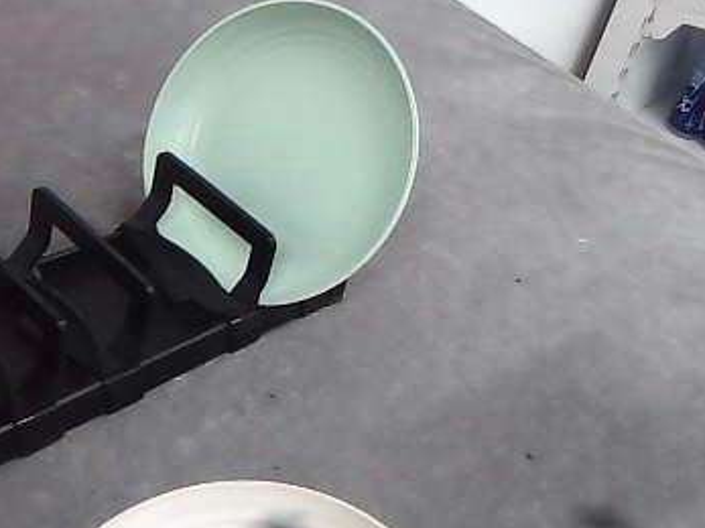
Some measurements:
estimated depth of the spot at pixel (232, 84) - 25.3 inches
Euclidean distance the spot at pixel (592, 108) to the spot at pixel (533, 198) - 9.2 inches
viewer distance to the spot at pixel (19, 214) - 25.4 inches
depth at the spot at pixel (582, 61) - 68.5 inches
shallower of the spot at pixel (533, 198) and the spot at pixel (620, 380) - The spot at pixel (620, 380)
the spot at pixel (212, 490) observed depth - 18.7 inches
